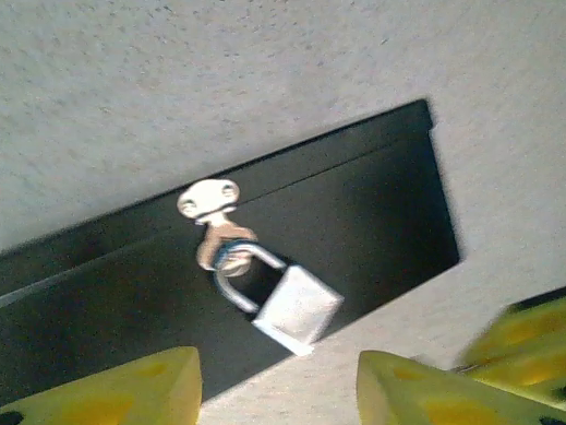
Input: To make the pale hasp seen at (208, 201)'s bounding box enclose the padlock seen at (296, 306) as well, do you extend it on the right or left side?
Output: Right.
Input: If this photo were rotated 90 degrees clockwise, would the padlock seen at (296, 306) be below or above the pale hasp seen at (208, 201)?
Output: Below.
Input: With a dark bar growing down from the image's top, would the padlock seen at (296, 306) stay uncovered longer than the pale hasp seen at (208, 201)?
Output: Yes.
